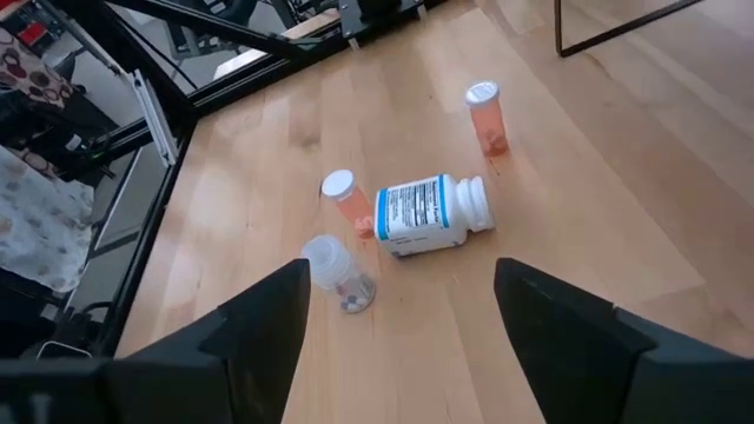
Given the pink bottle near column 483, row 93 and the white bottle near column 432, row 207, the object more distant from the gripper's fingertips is the pink bottle.
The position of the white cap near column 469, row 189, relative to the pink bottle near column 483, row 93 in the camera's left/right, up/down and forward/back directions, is 0.6 inches to the left, 2.9 inches down and 0.8 inches back.
